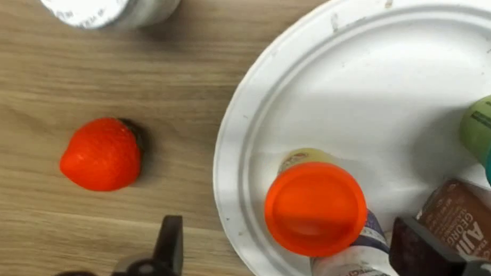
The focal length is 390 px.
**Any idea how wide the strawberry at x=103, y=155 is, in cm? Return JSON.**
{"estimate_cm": 4.2}

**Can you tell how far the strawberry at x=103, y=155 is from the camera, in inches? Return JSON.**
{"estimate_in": 8.5}

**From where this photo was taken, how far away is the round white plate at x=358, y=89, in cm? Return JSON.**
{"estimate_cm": 22.2}

